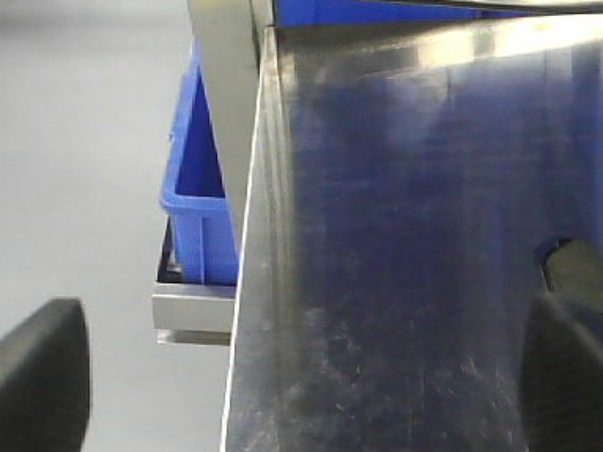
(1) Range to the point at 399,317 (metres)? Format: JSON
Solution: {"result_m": 0.417}
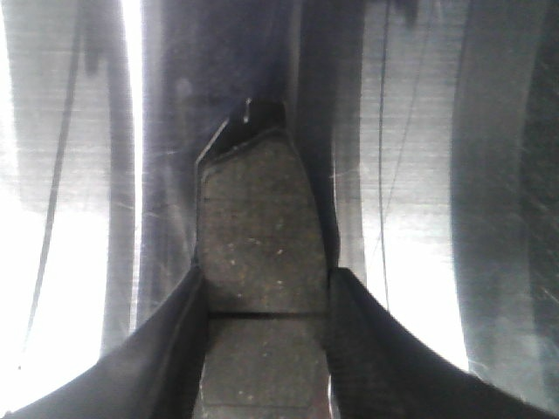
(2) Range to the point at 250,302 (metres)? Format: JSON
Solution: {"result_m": 0.109}
